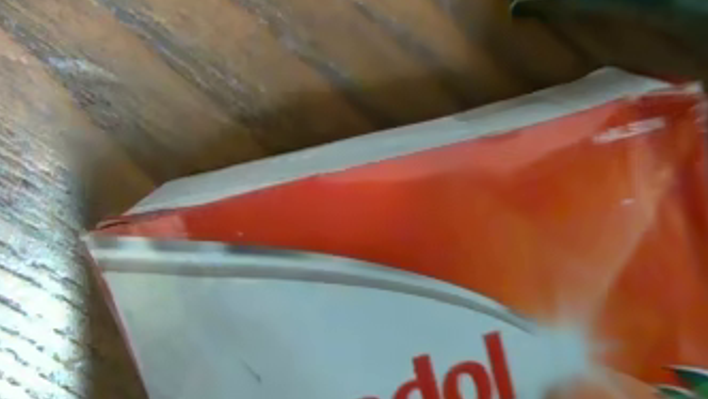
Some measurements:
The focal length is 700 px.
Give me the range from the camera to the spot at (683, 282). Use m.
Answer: Roughly 0.078 m
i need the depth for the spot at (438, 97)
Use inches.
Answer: Roughly 4.2 in
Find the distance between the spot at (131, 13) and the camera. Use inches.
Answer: Roughly 4.1 in
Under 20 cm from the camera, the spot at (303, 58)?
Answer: Yes
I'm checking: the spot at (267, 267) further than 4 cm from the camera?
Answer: Yes
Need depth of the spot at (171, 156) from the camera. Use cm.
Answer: Roughly 10.6 cm
